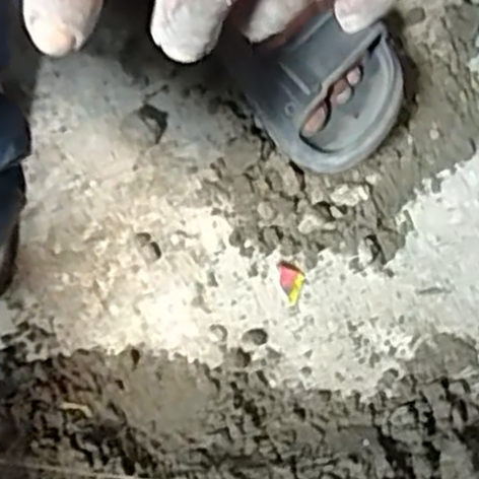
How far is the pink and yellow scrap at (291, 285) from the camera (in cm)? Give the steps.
Endpoints: (278, 263), (298, 299)
Actual size ≈ 3.0 cm
Size in pixels = √((298 − 278)² + (299 − 263)²) = 41 px
Focal length ≈ 780 px
Distance from the camera = focal length × actual size / size in pixels = 780 × 3.0 / 41 = 57.1 cm
